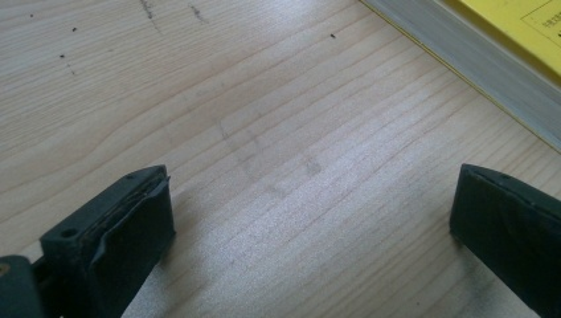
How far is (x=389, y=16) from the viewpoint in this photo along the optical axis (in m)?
0.14

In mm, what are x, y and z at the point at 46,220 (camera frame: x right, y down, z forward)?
(-83, 22, 101)

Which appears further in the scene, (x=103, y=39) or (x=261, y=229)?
(x=103, y=39)

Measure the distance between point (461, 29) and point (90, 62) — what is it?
0.17m

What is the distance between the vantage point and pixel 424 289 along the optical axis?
0.294 ft

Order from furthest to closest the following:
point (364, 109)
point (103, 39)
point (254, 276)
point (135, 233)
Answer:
1. point (103, 39)
2. point (364, 109)
3. point (254, 276)
4. point (135, 233)

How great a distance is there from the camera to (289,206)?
0.10 m

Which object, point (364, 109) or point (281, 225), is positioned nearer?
point (281, 225)

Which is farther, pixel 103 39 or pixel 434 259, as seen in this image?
pixel 103 39

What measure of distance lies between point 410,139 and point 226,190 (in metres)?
0.07

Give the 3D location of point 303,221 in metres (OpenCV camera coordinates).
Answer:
(0.008, 0.022, 0.099)

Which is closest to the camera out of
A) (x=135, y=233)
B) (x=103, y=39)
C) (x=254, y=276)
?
(x=135, y=233)

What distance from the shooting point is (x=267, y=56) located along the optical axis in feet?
0.43

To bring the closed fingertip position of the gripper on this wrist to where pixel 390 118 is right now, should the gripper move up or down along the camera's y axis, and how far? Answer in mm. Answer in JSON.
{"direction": "up", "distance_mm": 24}

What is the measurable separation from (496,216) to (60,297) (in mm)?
96

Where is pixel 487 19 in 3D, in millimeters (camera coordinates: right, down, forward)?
(81, -55, 112)

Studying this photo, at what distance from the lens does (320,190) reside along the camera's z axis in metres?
0.10

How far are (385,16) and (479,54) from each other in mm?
47

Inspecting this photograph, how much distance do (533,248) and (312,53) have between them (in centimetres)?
10.6

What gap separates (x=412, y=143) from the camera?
11.2 cm

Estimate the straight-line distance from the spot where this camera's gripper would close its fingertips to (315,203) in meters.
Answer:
0.01

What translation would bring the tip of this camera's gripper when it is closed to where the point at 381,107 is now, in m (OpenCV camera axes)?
(0.032, -0.029, 0.005)

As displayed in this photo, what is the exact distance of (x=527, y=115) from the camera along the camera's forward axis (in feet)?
0.38

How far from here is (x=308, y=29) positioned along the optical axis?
139 mm

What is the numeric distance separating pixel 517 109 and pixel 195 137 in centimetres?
13.3

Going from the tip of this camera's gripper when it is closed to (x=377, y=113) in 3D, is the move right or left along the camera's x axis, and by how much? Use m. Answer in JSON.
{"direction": "right", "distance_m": 0.030}

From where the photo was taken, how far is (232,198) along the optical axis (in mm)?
103
